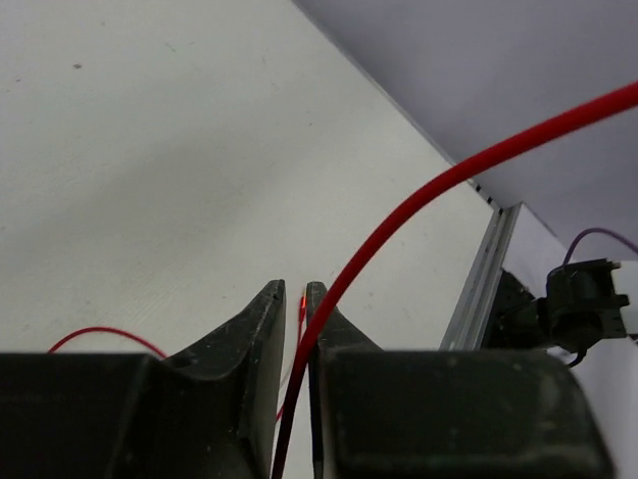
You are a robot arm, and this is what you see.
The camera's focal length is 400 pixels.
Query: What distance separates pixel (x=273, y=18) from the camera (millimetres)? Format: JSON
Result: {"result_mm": 598}
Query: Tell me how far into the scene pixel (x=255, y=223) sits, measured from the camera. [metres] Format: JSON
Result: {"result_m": 0.414}
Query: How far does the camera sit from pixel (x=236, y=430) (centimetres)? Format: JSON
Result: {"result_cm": 6.6}
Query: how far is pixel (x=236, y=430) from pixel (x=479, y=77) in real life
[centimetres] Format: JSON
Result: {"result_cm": 70.2}
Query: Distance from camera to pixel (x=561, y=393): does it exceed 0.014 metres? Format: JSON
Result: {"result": true}
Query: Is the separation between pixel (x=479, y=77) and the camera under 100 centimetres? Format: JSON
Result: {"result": true}
